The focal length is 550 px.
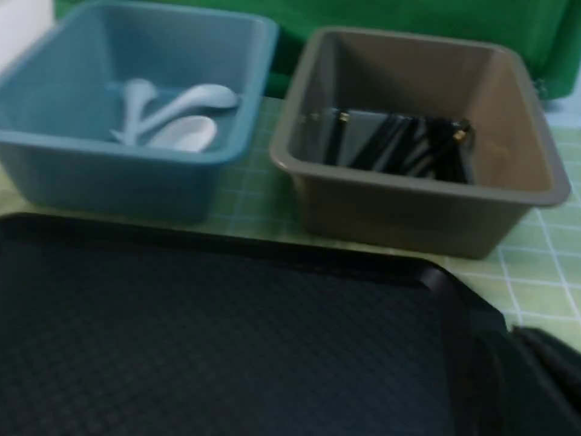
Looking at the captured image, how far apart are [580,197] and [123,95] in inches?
20.24

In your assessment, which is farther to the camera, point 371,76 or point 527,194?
point 371,76

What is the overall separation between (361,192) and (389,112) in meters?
0.271

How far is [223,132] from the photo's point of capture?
23.96 inches

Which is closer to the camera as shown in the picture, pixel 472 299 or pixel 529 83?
pixel 472 299

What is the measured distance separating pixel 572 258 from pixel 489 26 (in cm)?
28.7

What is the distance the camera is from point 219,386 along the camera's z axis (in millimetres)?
361

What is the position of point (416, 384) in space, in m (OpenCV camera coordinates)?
(0.086, 0.113, 0.370)

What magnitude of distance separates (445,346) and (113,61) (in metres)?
0.508

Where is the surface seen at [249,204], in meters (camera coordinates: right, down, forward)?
(-0.039, -0.012, 0.520)

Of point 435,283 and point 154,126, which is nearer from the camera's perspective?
point 435,283

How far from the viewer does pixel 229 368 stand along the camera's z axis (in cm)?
37.2

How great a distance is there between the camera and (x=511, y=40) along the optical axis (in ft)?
2.040

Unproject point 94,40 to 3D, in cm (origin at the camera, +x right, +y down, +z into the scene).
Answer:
(-22.1, -20.1, 63.5)

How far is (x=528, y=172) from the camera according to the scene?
0.462m

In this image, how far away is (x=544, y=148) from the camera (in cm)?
45.7

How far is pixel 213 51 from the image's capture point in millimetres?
663

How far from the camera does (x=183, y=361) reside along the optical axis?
0.375m

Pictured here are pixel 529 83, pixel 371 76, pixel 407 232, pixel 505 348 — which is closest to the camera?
pixel 505 348

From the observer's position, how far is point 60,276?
43.0 cm

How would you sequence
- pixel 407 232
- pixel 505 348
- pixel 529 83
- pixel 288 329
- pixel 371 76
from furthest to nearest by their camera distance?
pixel 371 76 → pixel 529 83 → pixel 407 232 → pixel 288 329 → pixel 505 348

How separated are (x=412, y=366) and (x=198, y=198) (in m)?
0.220

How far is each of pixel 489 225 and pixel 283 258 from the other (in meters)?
0.168
